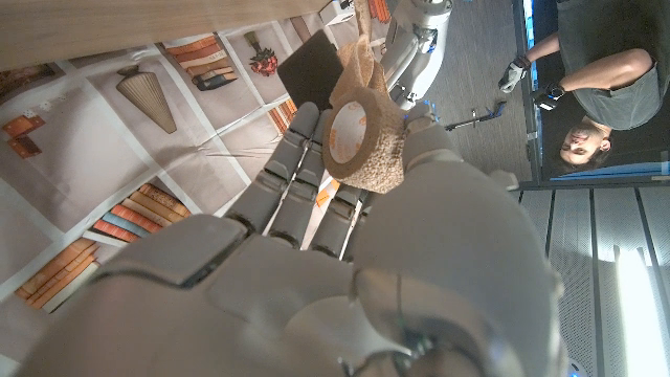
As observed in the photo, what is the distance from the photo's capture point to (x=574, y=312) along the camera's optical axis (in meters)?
1.116

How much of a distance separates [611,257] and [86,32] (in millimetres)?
2136

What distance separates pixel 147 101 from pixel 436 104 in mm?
2075

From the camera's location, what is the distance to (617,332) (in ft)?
3.248

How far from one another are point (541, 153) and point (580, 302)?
41.39 inches

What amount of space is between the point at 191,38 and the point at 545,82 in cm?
200.5

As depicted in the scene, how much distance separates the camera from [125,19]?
409 mm

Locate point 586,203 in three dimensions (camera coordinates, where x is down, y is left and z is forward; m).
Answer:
(0.046, -1.683, 1.583)

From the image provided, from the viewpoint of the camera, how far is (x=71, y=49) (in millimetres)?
411

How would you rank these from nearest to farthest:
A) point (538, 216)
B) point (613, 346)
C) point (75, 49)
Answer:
1. point (75, 49)
2. point (613, 346)
3. point (538, 216)

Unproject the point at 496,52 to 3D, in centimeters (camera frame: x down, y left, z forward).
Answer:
(-91.9, -109.4, 161.5)

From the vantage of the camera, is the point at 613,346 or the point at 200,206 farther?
the point at 613,346

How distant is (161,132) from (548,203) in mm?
2277

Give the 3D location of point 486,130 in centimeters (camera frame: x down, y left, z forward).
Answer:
(-49.8, -120.3, 190.3)

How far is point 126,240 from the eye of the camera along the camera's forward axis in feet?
1.631

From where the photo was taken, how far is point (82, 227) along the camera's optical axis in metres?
0.444

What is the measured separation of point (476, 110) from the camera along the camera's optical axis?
187.0 cm

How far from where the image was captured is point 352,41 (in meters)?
0.956

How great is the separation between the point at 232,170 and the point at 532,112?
6.609ft

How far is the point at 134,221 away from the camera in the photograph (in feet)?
1.647

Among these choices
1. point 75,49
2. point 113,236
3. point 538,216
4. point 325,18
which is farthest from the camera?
point 538,216

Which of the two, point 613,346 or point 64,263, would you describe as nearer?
point 64,263

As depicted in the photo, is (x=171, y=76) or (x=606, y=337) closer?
(x=171, y=76)
